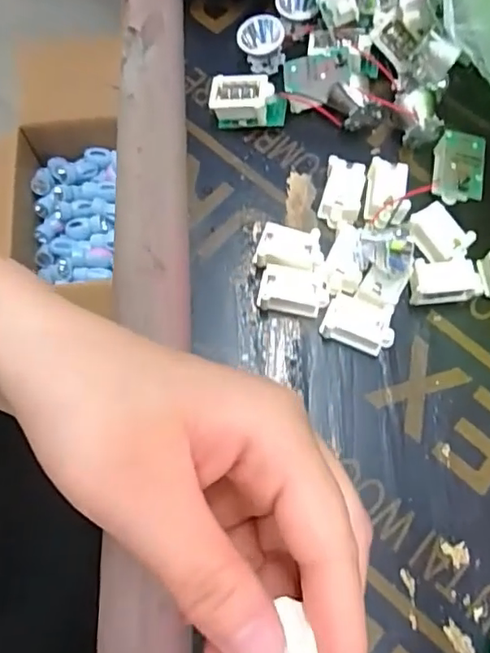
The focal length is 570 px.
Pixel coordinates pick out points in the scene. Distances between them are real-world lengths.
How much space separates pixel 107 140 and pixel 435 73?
32.21 inches

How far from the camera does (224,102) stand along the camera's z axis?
263 millimetres

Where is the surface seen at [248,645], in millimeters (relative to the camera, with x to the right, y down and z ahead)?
(1, 78, 142)

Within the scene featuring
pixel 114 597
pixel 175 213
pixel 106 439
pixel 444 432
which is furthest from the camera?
pixel 175 213

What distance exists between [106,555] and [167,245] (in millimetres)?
126

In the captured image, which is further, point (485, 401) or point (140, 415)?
point (485, 401)

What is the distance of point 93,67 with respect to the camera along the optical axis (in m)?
1.42

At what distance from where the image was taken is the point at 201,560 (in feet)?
0.47

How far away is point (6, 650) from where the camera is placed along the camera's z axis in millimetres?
281

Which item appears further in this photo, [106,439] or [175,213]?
[175,213]

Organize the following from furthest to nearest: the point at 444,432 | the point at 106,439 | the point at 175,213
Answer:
the point at 175,213, the point at 444,432, the point at 106,439

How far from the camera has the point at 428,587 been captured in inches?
8.38

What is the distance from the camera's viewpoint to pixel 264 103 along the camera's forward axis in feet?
0.85

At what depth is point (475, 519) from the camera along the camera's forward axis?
220mm

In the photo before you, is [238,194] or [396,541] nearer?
[396,541]

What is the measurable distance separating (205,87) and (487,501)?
23.0cm

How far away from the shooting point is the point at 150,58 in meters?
0.28

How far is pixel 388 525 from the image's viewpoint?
0.722 ft

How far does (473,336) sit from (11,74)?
5.012 feet

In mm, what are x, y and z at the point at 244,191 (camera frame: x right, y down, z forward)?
(0, -64, 268)

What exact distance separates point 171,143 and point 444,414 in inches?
6.81

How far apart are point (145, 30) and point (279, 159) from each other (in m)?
0.10

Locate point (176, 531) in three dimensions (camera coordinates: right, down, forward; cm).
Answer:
(-1.7, 5.0, 14.2)
